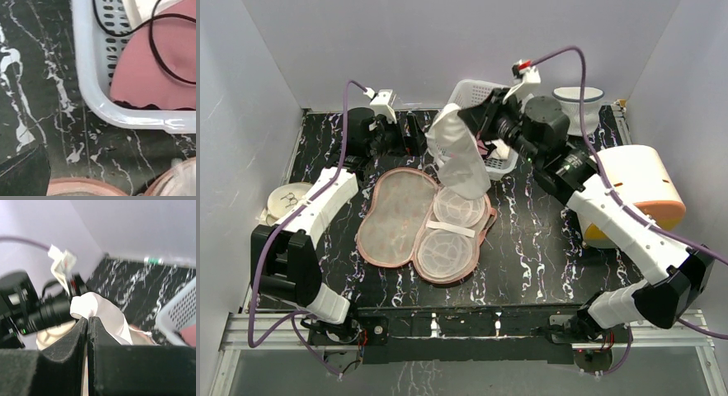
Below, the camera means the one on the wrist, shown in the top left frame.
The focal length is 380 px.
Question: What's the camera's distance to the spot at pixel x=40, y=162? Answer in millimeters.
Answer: ~145 mm

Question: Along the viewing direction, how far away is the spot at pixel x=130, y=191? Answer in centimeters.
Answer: ~36 cm

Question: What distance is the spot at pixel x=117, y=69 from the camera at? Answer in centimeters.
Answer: ~36 cm

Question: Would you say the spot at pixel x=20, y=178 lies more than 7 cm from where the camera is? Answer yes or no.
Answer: yes

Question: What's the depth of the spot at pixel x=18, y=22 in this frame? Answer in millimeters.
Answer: ~389 mm

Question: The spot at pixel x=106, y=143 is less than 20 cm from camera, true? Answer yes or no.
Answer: no

